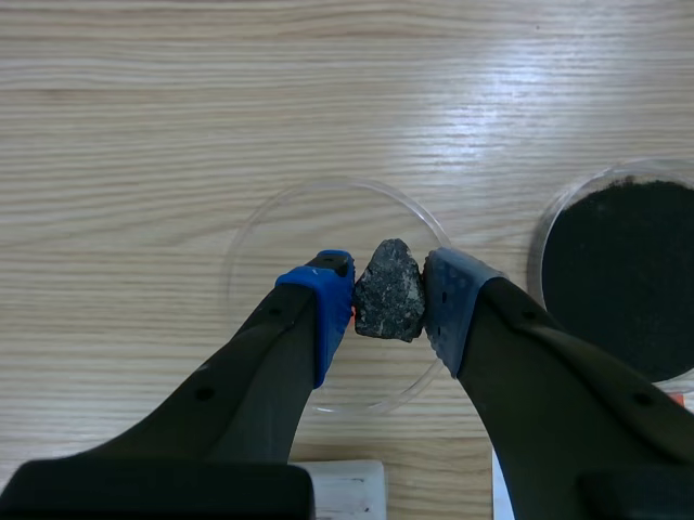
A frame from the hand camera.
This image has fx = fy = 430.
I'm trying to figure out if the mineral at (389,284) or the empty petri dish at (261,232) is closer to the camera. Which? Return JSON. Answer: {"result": "mineral"}
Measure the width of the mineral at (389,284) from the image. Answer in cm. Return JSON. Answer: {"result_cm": 2}
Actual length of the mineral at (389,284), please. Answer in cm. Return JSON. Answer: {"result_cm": 3}
